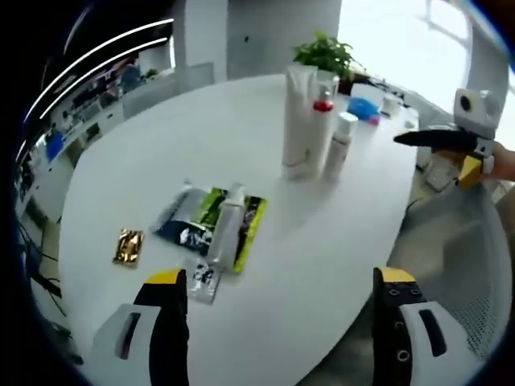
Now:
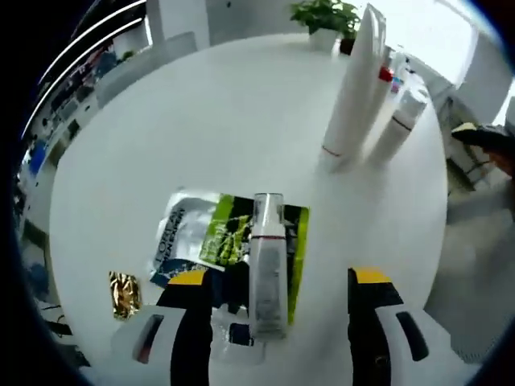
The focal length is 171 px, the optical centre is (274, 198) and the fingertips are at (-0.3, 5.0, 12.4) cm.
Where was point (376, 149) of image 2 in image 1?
[326, 163]
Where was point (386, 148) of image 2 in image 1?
[331, 161]
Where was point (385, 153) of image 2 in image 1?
[331, 166]
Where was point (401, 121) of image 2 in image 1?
[337, 138]
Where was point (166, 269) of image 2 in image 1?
[167, 226]
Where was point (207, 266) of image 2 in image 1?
[193, 226]
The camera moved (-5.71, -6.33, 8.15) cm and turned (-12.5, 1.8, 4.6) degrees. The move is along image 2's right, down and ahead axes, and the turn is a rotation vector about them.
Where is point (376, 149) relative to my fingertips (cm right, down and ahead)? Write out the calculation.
Same point in image 1: (326, 163)
Lens distortion: too large to triangulate
Estimated depth ≈ 18.4 cm
Right of the camera ≈ 13.0 cm
Down from the camera ≈ -6.2 cm
Offset = (right, down, depth) - fingertips = (13.0, -6.2, 18.4) - (-0.3, 5.0, 12.4) = (13.3, -11.2, 6.0) cm
If I closed now, would that point be between the fingertips? no
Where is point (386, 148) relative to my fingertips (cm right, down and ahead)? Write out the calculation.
Same point in image 1: (331, 161)
Lens distortion: too large to triangulate
Estimated depth ≈ 16.8 cm
Right of the camera ≈ 13.6 cm
Down from the camera ≈ -6.0 cm
Offset = (right, down, depth) - fingertips = (13.6, -6.0, 16.8) - (-0.3, 5.0, 12.4) = (13.9, -11.0, 4.4) cm
If I closed now, would that point be between the fingertips? no
